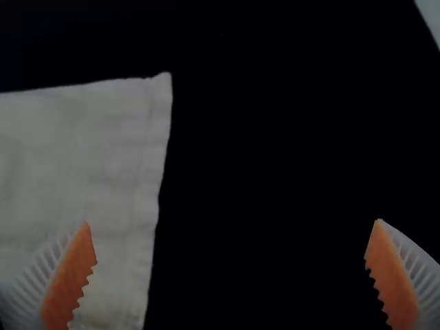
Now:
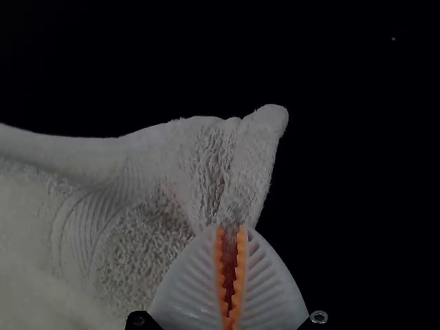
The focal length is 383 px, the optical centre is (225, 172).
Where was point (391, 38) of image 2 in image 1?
[222, 27]
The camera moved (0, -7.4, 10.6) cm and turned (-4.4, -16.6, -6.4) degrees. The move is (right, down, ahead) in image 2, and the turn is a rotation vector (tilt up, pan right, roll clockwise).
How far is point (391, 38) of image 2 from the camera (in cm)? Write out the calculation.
In image 1: (222, 27)
Lens distortion: too large to triangulate
Depth: about 22.8 cm
